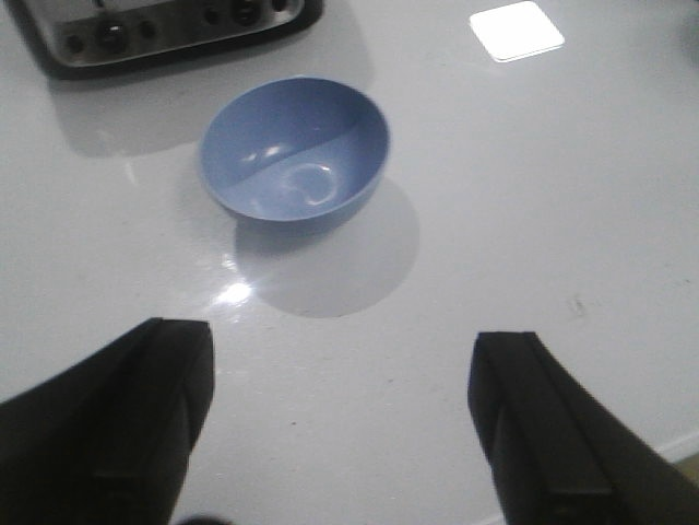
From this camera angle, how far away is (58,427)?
0.239 feet

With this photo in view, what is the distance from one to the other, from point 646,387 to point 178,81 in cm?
44.5

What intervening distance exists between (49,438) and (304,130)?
1.234 ft

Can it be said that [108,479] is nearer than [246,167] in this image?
Yes

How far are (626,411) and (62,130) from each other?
1.577 ft

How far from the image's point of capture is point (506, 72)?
48.2 centimetres

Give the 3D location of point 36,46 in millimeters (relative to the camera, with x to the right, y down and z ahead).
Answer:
(-266, -162, 458)

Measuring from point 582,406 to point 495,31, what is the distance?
49.5 cm

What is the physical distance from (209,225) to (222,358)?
0.108m

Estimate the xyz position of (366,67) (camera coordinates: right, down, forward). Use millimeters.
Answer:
(15, -158, 497)

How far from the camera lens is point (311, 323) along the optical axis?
0.356 meters

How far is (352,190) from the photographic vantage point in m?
0.406

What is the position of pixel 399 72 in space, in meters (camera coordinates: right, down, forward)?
(0.045, -0.151, 0.490)

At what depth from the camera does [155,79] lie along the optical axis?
502mm

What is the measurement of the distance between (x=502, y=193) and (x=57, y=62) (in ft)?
1.293

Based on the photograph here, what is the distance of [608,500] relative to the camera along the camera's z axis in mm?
69

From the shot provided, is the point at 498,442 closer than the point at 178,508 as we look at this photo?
Yes

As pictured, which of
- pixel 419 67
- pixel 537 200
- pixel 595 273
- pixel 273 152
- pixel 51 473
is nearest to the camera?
pixel 51 473

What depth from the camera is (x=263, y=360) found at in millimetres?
343

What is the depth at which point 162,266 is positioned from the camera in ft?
1.270

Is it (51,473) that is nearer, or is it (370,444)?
(51,473)

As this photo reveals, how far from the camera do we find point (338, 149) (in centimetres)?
42.6

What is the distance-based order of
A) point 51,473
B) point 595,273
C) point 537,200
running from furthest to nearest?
point 537,200, point 595,273, point 51,473
